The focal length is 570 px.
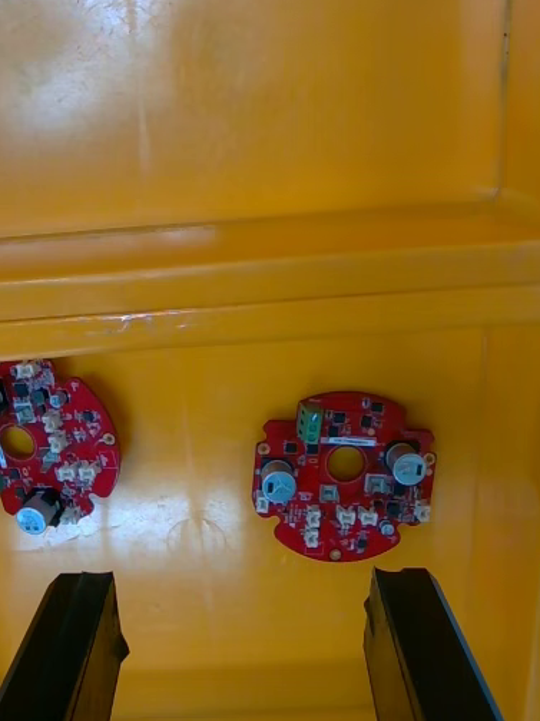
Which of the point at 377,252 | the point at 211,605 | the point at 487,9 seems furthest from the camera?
the point at 211,605

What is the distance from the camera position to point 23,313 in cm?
19.5

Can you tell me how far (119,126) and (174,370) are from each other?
0.11 meters

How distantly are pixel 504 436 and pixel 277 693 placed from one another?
218 mm

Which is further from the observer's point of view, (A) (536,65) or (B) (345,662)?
(B) (345,662)

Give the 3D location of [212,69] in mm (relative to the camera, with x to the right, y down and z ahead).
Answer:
(-24, -120, 223)

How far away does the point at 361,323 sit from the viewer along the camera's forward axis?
0.655ft

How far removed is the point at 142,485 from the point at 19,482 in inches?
2.46

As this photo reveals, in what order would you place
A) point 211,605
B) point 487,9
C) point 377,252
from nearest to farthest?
point 377,252 < point 487,9 < point 211,605

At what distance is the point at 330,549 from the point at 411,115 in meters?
0.21

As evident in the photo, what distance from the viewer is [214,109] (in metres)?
0.23

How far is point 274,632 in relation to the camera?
1.107 ft

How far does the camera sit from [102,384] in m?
0.28

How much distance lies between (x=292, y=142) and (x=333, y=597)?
0.808ft

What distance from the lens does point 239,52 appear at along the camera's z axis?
0.726 ft

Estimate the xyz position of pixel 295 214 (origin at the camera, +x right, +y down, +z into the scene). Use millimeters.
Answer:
(11, -65, 247)

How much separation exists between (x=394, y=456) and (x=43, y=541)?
0.636ft

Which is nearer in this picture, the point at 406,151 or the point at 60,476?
the point at 406,151

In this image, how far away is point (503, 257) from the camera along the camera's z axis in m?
0.19

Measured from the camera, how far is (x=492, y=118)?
0.23m

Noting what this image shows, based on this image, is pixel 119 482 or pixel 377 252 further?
pixel 119 482

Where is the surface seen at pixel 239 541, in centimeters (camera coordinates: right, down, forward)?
(-1.7, 9.8, 31.2)

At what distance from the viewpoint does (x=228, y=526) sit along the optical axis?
0.31 m
